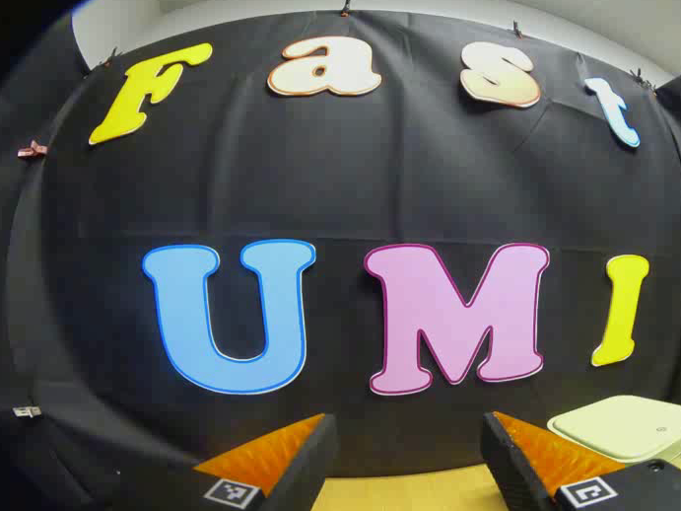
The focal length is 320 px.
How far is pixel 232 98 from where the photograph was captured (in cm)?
48.4

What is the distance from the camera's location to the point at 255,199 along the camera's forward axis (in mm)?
480

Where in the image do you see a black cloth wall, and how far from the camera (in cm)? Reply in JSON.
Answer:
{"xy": [404, 190], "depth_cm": 47.0}

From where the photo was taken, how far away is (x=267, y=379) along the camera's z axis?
0.482m

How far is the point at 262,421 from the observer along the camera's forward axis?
50.3cm

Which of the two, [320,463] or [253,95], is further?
[253,95]

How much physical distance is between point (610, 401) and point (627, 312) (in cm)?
23.5

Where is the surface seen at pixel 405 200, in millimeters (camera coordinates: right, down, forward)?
(98, -97, 471)

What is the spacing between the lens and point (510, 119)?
0.462 m

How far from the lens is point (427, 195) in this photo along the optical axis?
0.470 metres

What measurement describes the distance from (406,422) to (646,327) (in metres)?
0.577

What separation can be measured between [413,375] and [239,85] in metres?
0.662

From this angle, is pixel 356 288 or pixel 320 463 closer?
pixel 320 463

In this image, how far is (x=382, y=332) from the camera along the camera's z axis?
1.593 feet

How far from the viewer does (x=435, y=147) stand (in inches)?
18.38

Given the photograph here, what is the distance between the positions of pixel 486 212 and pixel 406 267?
167mm

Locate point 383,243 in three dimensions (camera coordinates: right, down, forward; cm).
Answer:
(6.5, -2.2, 47.4)

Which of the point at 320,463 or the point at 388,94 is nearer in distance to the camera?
the point at 320,463
